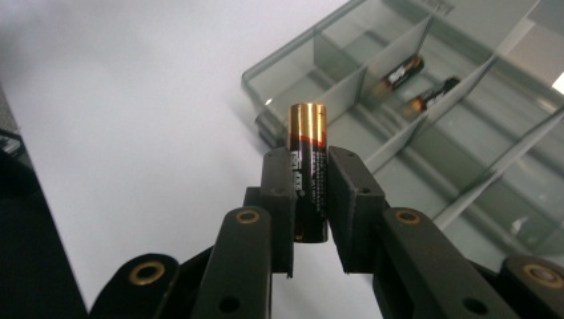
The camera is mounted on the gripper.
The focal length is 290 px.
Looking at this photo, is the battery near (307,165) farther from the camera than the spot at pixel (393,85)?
Nope.
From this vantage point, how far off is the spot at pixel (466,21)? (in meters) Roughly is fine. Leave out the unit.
0.24
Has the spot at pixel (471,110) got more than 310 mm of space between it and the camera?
Nope.
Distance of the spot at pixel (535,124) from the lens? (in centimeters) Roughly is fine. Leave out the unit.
20
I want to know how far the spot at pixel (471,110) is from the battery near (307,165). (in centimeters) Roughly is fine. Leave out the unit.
17
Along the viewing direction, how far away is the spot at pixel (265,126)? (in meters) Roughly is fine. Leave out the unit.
0.19
